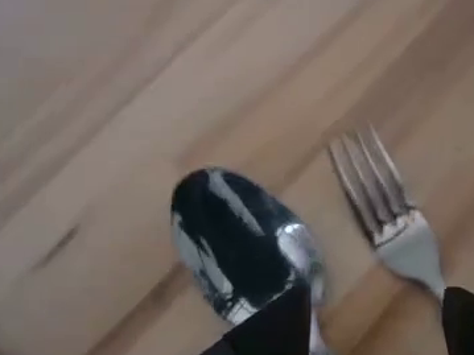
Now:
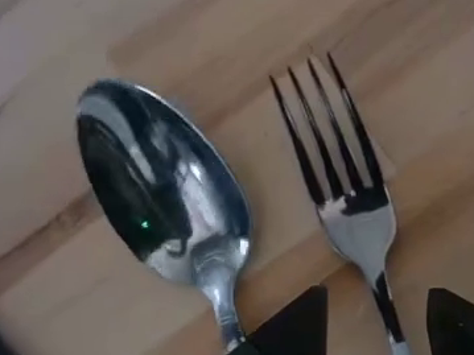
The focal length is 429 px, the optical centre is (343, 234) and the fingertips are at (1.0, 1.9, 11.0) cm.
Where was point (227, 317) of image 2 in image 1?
[321, 353]
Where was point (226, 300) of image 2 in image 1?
[316, 337]
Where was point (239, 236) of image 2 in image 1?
[312, 280]
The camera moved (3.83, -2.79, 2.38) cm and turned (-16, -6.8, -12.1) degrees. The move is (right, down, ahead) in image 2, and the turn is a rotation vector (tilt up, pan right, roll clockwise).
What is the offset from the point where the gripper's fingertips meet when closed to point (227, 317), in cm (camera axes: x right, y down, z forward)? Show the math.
Match in image 1: (321, 353)
Lens distortion: small
With the camera's turn undone = (321, 353) rotated by (16, 6.8, 12.1) degrees = (361, 229)
Disparity in x = 361 − 227 = 134 px
Pixels from centre = 361 − 343 = 18 px
Depth = (focal length × move right − pixels from centre × move ahead) / disparity = (429 × 3.83 − 18 × 2.38) / 134 = (1643.07 − 42.84) / 134 = 1600.23 / 134 = 11.9 cm
Right of the camera = (x − centre x) × depth / focal length = (227 − 343) × 11.9 / 429 = -3.2 cm
Down from the camera = (y − centre y) × depth / focal length = (317 − 234) × 11.9 / 429 = 2.3 cm
Offset = (right, down, depth) − fingertips = (-3.2, 2.3, 11.9) − (1.0, 1.9, 11.0) = (-4.2, 0.4, 0.9) cm
Between the fingers? maybe
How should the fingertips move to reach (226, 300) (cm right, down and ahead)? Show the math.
Match in image 1: (316, 337)
Lens distortion: small
With the camera's turn undone = (316, 337) rotated by (16, 6.8, 12.1) degrees = (359, 214)
Disparity in x = 359 − 226 = 133 px
Pixels from centre = 359 − 343 = 16 px
Depth = (focal length × move right − pixels from centre × move ahead) / disparity = (429 × 3.83 − 16 × 2.38) / 133 = (1643.07 − 38.08) / 133 = 1604.99 / 133 = 12.1 cm
Right of the camera = (x − centre x) × depth / focal length = (226 − 343) × 12.1 / 429 = -3.3 cm
Down from the camera = (y − centre y) × depth / focal length = (300 − 234) × 12.1 / 429 = 1.9 cm
Offset = (right, down, depth) − fingertips = (-3.3, 1.9, 12.1) − (1.0, 1.9, 11.0) = (-4.3, 0.0, 1.1) cm
Between the fingers? maybe
